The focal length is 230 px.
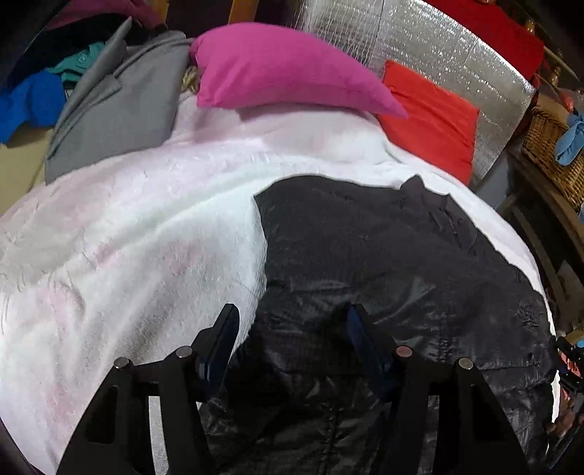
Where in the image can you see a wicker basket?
(554, 145)

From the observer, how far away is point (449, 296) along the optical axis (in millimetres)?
146

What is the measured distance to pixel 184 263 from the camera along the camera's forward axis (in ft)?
0.55

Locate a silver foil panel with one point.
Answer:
(438, 48)

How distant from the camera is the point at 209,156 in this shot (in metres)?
0.28

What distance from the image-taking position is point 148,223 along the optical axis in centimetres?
18.1

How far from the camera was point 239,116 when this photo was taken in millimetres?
340

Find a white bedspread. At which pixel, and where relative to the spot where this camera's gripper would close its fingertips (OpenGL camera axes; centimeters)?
[138, 238], offset (-13.8, 4.6, -3.8)

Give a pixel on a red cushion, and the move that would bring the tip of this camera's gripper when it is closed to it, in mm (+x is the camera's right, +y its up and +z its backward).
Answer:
[434, 121], offset (458, 447, -389)

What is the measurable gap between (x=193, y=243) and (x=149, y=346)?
0.312 feet

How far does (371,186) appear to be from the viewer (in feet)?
0.90

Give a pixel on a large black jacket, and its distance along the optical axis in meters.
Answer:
(383, 263), 0.149 meters

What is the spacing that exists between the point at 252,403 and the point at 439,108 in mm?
867

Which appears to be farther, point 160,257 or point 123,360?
point 160,257

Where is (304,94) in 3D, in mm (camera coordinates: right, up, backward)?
(20, 244, -290)

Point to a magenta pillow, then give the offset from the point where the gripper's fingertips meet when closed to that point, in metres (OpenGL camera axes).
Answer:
[285,69], offset (-0.008, 0.283, -0.104)

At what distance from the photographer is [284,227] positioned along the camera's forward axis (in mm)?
165

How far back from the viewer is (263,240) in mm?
201

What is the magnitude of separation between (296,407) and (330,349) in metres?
0.04

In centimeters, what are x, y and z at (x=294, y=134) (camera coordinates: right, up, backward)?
(0.6, 20.1, -35.4)

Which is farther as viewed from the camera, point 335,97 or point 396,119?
point 396,119

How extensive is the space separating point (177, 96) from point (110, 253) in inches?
13.12

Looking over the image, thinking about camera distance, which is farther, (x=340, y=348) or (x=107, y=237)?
(x=107, y=237)
